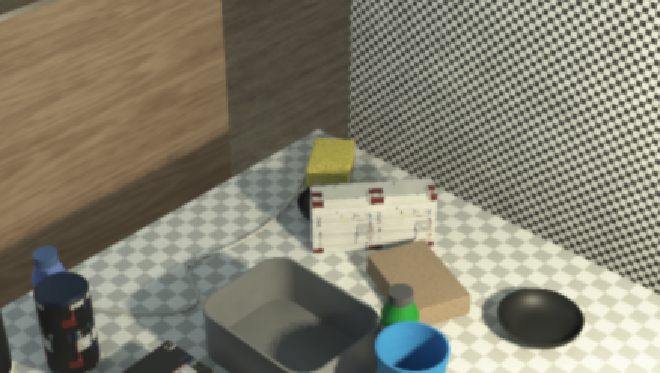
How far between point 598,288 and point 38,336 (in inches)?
29.36

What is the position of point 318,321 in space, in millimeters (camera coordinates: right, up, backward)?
(-15, -175, -1361)

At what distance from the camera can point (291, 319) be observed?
53.68 inches

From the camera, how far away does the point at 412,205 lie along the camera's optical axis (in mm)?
1452

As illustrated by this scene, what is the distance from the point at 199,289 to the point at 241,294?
0.09 metres

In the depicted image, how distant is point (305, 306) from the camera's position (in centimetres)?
137.7

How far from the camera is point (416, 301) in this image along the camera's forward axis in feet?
4.43

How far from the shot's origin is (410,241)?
148.8 cm

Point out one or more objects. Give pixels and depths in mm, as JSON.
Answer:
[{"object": "box", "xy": [372, 215], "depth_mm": 1454}, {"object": "can", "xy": [67, 324], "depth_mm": 1224}, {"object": "bin", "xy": [293, 336], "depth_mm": 1338}]

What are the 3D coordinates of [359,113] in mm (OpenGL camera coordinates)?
(51, 127, -1812)

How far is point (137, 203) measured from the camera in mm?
1855

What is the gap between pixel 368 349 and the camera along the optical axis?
4.104 ft

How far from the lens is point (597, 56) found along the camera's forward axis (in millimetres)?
1428

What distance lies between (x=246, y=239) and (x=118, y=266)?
0.610 ft
